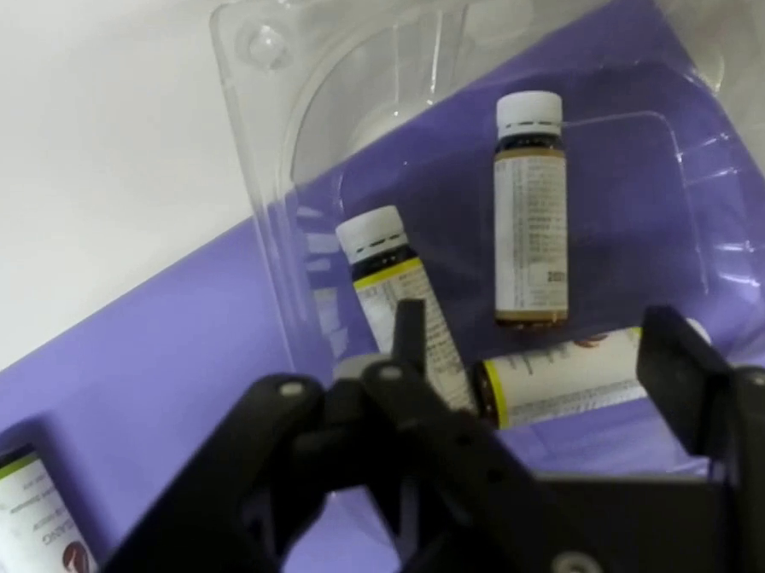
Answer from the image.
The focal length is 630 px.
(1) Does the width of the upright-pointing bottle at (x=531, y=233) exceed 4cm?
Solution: No.
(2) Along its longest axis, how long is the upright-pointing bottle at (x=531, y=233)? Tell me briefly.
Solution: 7.9cm or so.
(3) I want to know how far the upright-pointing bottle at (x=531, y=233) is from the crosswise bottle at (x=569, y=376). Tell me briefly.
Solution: Estimated: 4.8cm.
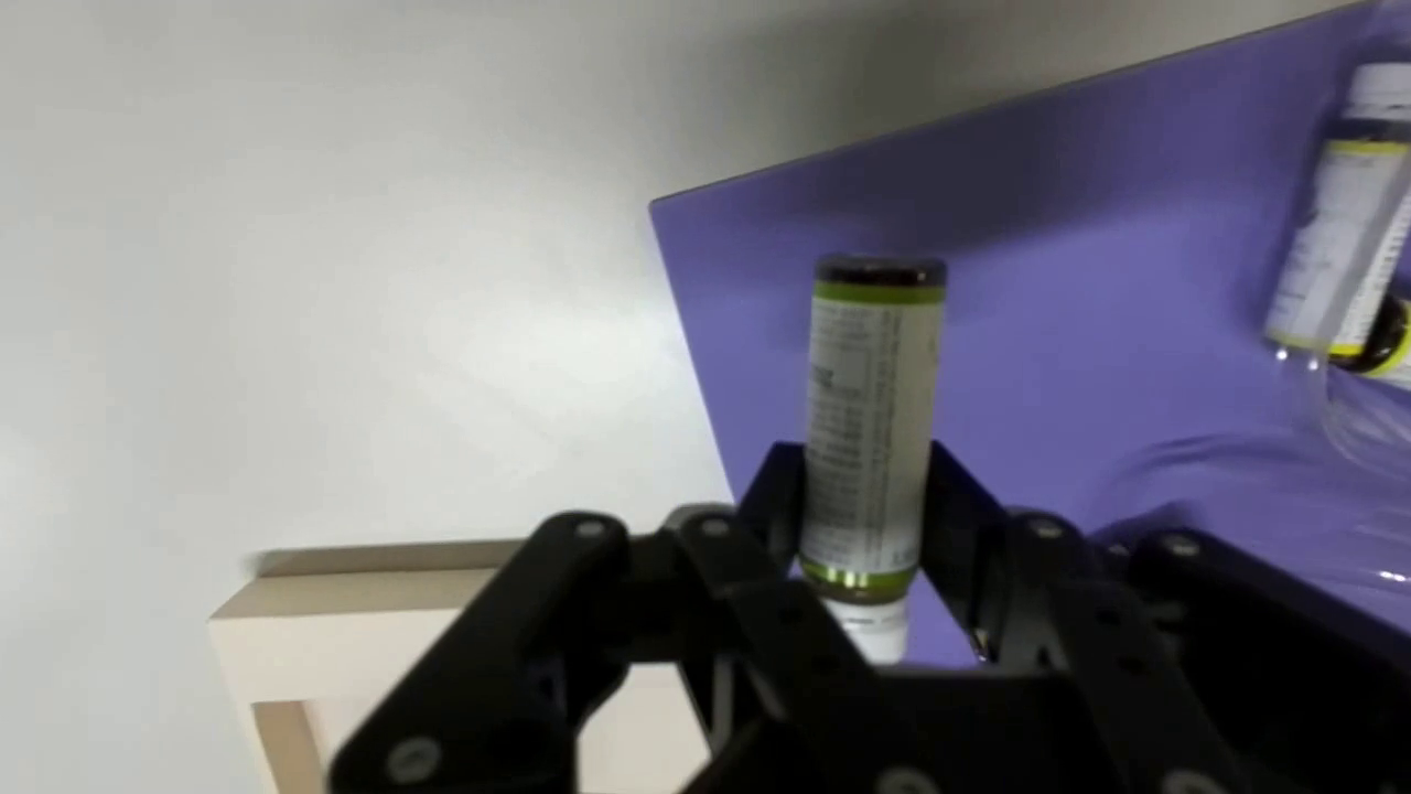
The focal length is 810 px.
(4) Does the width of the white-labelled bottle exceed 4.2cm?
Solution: No.
